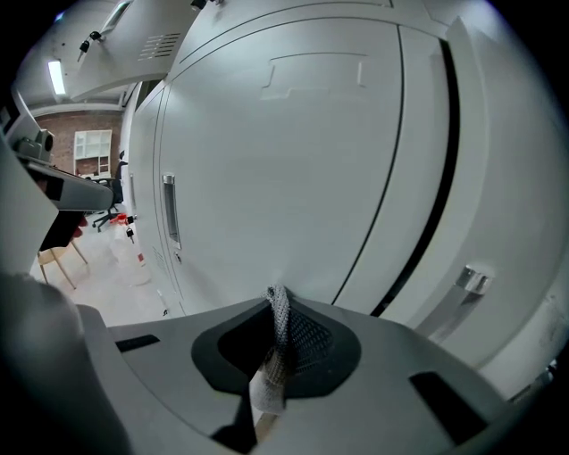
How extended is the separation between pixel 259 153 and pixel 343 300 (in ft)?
0.40

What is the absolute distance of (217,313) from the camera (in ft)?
0.22

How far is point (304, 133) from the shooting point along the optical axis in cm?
6.9

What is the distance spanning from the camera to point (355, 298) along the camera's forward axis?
85 millimetres

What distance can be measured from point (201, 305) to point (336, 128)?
0.30m

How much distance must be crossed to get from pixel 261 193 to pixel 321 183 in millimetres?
41

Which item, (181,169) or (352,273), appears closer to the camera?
(352,273)

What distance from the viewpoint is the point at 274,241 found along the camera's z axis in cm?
9.8

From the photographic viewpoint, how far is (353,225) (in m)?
0.07

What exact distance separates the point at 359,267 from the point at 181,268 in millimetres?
250

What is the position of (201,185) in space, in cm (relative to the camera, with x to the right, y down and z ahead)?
(-7.9, -4.1, 11.4)

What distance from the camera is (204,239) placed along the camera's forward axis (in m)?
0.14

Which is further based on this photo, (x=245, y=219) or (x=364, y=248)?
(x=245, y=219)

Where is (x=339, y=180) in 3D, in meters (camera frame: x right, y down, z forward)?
(0.031, -0.026, 0.069)

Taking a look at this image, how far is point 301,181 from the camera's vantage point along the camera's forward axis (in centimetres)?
7.8

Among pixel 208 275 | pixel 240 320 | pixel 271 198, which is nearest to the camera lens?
pixel 240 320

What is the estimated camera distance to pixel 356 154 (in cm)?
6.2
